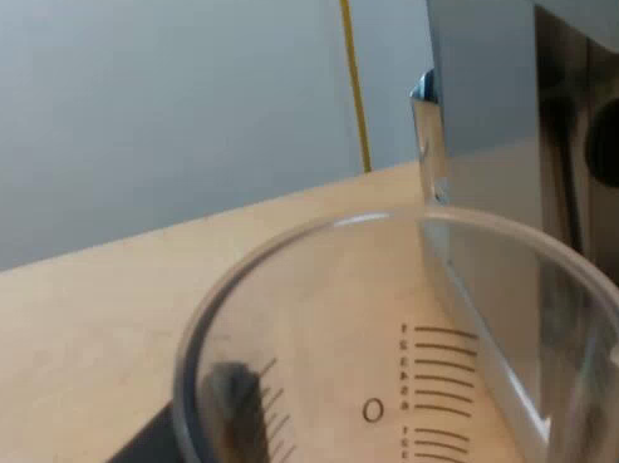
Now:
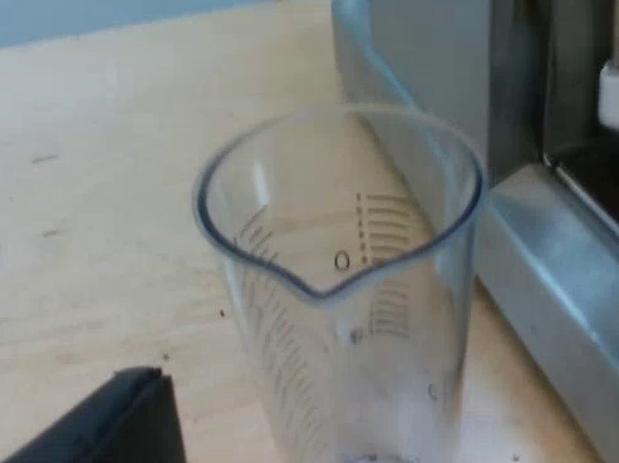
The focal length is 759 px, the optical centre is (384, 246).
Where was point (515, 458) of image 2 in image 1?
out of view
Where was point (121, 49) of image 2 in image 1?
[241, 230]
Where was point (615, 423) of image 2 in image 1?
out of view
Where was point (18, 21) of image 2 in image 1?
[134, 148]
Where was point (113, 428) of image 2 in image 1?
on the gripper
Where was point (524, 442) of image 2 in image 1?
out of view
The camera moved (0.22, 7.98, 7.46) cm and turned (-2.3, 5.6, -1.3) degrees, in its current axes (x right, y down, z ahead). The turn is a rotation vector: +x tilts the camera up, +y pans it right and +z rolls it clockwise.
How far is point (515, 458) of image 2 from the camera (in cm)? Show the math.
In image 1: out of view, so can't triangulate
Depth ≈ 22.1 cm
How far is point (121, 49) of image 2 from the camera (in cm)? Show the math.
In image 1: (241, 230)
Lens distortion: small
Without the rotation = (241, 230) rotated by (2.3, -5.6, 1.3) degrees = (163, 195)
Disparity in y = 195 - 49 = 146 px
Pixels from centre = 195 - 246 = -51 px
Depth = (focal length · move down - pixels from centre · move ahead) / disparity = (759 · 7.98 - (-51) · 7.46) / 146 = (6056.82 - (-380.46)) / 146 = 6437.28 / 146 = 44.1 cm
